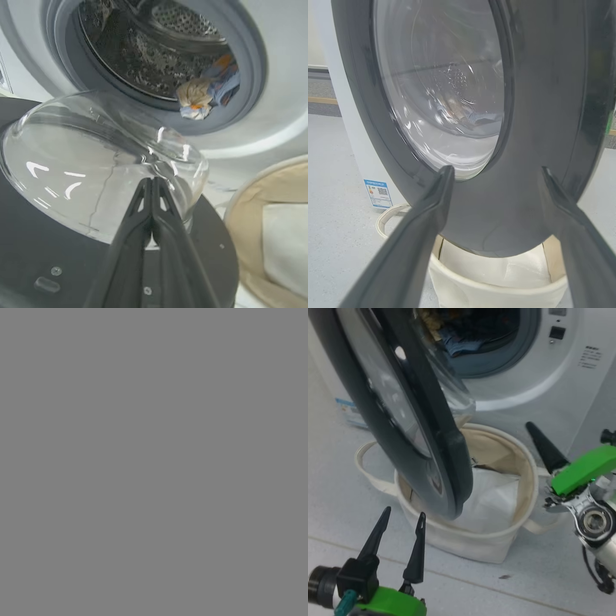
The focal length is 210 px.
Q: Which one's further back, the blue label at pixel x=377, y=193 or the surface at x=310, y=205?
A: the surface at x=310, y=205
Q: Tell me the distance from the camera to the surface at x=319, y=273. A rough figure will do.
A: 0.60 m
Q: Could you check if the surface at x=312, y=211 is closer to the camera than 0.35 m? (Y/N)
A: N
Q: Could you estimate how far the surface at x=330, y=272 is from the camera? A rough figure will do.
A: 0.60 m
